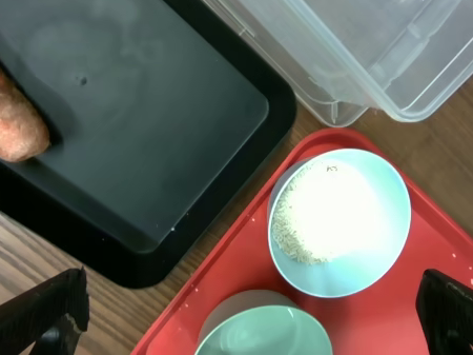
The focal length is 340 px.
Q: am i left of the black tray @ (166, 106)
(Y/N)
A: N
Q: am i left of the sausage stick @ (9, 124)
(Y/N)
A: N
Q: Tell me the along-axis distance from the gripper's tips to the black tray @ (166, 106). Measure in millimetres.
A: about 184 mm
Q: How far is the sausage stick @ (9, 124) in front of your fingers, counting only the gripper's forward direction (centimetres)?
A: about 13.0 cm
